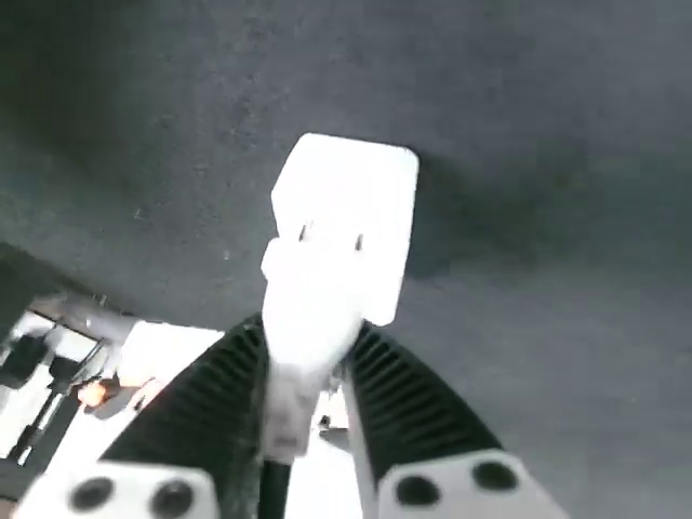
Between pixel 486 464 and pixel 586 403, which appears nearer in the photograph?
pixel 486 464

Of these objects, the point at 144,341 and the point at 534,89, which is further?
the point at 144,341

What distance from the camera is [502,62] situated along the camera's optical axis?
97 mm

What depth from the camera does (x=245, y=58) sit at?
111 millimetres

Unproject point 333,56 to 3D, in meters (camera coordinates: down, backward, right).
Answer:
(-0.042, -0.105, -0.001)

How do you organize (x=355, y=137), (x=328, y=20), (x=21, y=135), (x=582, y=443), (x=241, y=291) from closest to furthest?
(x=328, y=20)
(x=355, y=137)
(x=21, y=135)
(x=241, y=291)
(x=582, y=443)

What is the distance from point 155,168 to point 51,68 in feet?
0.117

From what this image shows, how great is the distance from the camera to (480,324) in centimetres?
17.0

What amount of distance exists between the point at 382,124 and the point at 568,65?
0.132 ft

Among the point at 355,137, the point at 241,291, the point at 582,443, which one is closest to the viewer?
the point at 355,137

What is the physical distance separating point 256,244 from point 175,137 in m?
0.045

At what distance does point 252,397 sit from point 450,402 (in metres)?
0.039

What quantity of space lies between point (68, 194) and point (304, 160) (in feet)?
0.322

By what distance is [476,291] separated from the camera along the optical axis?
0.156 metres

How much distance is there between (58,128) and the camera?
144 millimetres

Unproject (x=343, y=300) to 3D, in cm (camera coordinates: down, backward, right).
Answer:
(1.1, -11.6, 0.1)

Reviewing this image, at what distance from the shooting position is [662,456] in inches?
8.53

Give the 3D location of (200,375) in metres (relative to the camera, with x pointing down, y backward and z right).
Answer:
(0.025, -0.101, -0.029)

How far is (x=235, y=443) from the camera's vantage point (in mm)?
86

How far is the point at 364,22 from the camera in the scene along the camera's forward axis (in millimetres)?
98

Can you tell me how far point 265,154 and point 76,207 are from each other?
3.31 inches

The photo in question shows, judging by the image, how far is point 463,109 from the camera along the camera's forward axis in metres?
0.108
